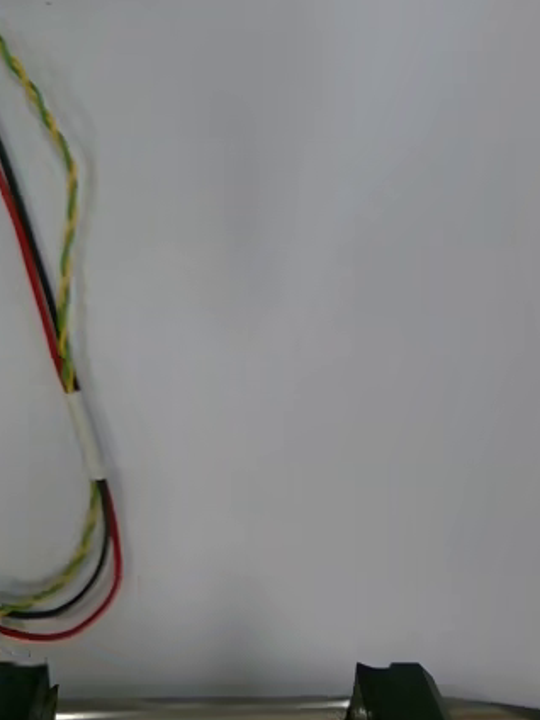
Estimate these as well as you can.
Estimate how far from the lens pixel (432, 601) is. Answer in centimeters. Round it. It's roughly 19cm from the lens.
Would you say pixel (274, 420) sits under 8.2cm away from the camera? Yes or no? no
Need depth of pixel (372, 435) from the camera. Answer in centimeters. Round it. Estimated at 17cm.
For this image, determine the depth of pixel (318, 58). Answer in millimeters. Roughly 147mm from the viewpoint.
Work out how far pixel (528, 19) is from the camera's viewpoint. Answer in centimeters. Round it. Looks like 15cm.
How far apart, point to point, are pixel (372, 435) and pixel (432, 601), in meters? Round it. approx 0.05m
